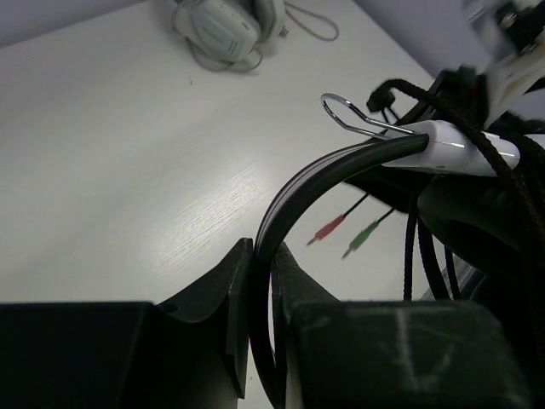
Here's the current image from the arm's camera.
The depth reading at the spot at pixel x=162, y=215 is 45.9 cm.
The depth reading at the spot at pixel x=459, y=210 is 13.5 cm.
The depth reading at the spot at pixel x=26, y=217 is 41.5 cm.
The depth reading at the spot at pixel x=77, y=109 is 48.7 cm.
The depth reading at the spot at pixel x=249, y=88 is 58.2 cm.
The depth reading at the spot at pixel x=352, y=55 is 67.9 cm.
